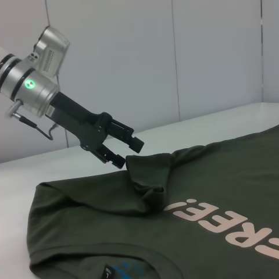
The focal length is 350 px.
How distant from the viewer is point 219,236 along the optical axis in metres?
0.377

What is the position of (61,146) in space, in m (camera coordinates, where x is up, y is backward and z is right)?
(-0.019, -0.910, -0.201)

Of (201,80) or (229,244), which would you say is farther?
(201,80)

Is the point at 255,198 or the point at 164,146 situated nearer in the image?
the point at 255,198

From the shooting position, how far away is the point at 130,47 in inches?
39.17

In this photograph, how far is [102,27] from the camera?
36.99 inches

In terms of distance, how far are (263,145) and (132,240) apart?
428 millimetres

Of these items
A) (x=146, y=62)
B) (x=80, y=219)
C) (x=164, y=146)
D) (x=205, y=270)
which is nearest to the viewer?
(x=205, y=270)

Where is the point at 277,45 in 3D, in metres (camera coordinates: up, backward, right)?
(0.319, -1.205, 0.466)

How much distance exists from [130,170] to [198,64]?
683 mm

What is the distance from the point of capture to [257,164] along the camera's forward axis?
0.600 m

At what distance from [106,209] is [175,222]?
98 millimetres

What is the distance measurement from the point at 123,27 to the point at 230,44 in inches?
16.17

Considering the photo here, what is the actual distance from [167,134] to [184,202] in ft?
1.549

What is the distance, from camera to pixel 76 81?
36.10 inches

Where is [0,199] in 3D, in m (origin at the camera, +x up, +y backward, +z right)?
(-0.097, -0.571, -0.224)

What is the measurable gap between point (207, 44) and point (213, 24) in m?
0.065

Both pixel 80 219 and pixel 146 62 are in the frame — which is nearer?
pixel 80 219

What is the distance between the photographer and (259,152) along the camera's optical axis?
0.669 metres

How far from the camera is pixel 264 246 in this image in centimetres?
34.9

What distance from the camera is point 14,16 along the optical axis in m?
0.818

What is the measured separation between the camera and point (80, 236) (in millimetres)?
401

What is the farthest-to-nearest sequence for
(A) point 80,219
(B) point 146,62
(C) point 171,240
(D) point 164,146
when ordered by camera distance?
(B) point 146,62 > (D) point 164,146 > (A) point 80,219 > (C) point 171,240
